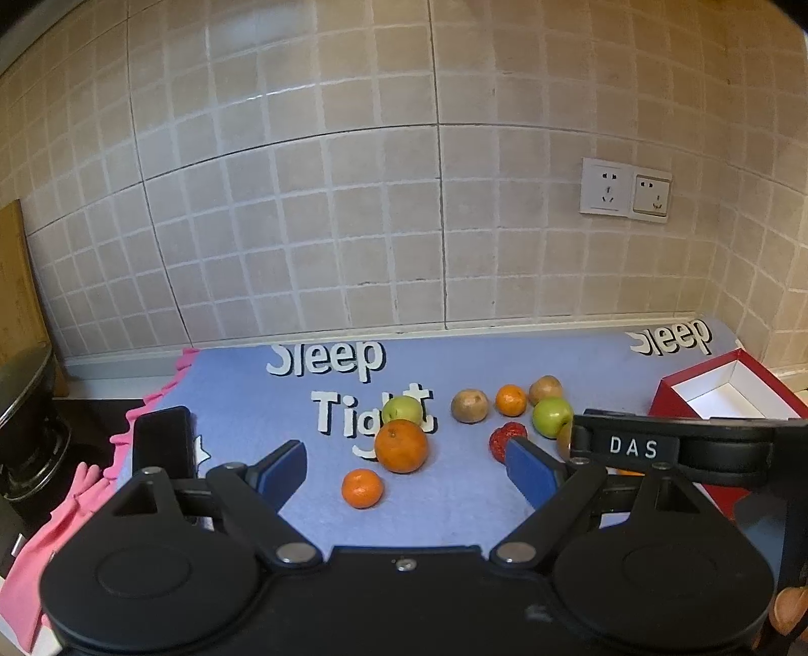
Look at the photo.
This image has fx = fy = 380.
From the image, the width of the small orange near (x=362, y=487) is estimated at 42 mm.
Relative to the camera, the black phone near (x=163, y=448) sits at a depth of 339 mm.
